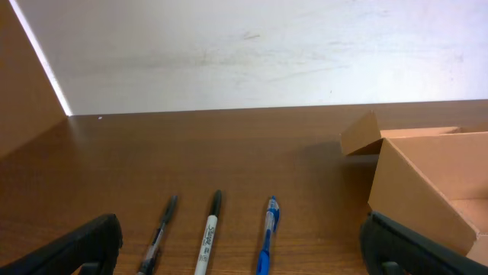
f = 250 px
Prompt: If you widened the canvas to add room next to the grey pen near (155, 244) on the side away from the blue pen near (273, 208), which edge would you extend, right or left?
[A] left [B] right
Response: [A]

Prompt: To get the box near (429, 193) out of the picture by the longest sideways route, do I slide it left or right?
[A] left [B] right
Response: [A]

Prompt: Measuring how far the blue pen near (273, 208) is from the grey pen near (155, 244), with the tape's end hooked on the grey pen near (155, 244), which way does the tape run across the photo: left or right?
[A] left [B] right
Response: [B]

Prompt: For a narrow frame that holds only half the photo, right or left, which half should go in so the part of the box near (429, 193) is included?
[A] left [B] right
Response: [B]

